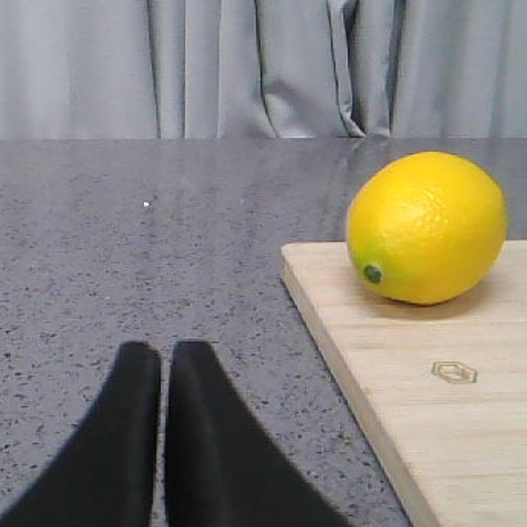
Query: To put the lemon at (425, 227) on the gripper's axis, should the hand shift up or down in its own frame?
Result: down
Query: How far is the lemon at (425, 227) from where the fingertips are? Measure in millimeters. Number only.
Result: 240
